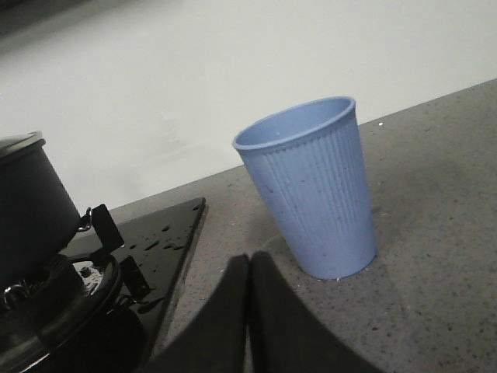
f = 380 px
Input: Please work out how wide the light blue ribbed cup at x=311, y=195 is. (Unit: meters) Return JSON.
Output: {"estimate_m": 0.066}
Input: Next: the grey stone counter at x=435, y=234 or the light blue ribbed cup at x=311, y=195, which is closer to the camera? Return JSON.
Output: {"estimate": "light blue ribbed cup"}
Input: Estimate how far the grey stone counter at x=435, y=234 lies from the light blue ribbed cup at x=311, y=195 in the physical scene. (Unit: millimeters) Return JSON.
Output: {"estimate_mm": 102}
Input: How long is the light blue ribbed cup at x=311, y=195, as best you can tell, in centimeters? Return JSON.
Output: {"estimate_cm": 12.5}
